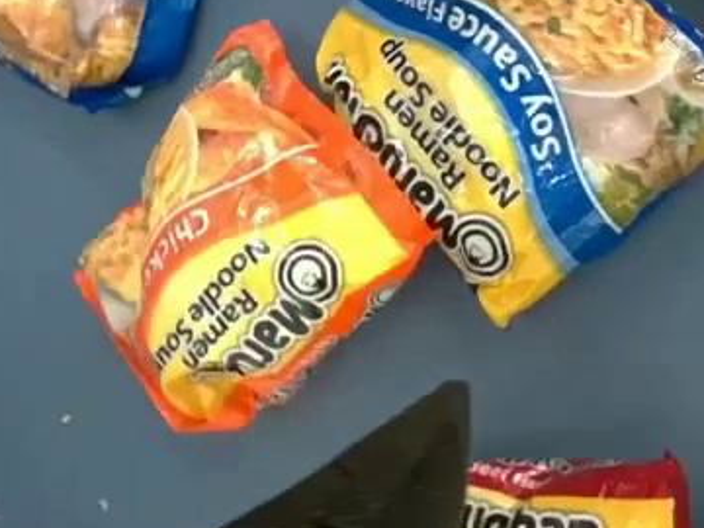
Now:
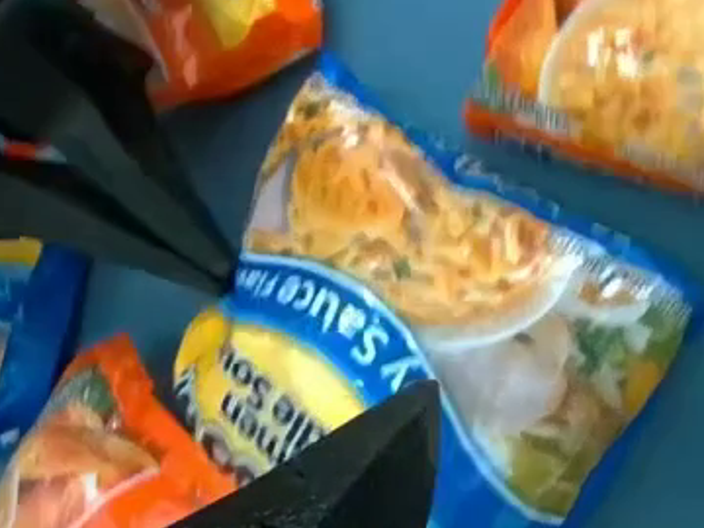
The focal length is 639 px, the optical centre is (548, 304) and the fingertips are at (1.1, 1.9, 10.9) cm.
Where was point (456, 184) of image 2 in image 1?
out of view
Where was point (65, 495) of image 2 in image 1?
[243, 149]
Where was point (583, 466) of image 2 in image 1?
[647, 196]
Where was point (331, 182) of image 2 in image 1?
out of view
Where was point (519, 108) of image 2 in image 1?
out of view
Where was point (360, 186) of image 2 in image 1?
out of view
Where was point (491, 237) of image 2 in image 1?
[624, 19]
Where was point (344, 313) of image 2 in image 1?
[500, 49]
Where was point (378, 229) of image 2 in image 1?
out of view
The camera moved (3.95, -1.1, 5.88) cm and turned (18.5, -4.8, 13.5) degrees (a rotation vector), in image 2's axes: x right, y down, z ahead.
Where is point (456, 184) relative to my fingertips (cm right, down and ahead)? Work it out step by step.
Match in image 1: out of view, so can't triangulate
Depth ≈ 15.4 cm
Right of the camera = (x - centre x) × depth / focal length = (456 - 548) × 15.4 / 639 = -2.2 cm
Down from the camera = (y - centre y) × depth / focal length = (184 - 304) × 15.4 / 639 = -2.9 cm
From the fingertips = (right, down, depth) - fingertips = (-2.2, -2.9, 15.4) - (1.1, 1.9, 10.9) = (-3.3, -4.8, 4.5) cm
Between the fingers? no
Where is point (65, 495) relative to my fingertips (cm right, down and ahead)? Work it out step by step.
Match in image 1: (243, 149)
Lens distortion: small
Without the rotation = (243, 149) rotated by (-18.5, 4.8, -13.5) degrees = (306, 424)
Disparity in x = 306 - 65 = 241 px
Pixels from centre = 306 - 548 = -242 px
Depth = (focal length × move right - pixels from centre × move ahead) / disparity = (639 × 3.95 - (-242) × 5.88) / 241 = (2524.05 - (-1422.96)) / 241 = 3947.01 / 241 = 16.4 cm
Right of the camera ≈ -12.6 cm
Down from the camera ≈ 5.0 cm
From the fingertips = (right, down, depth) - fingertips = (-12.6, 5.0, 16.4) - (1.1, 1.9, 10.9) = (-13.7, 3.1, 5.5) cm
Between the fingers? no
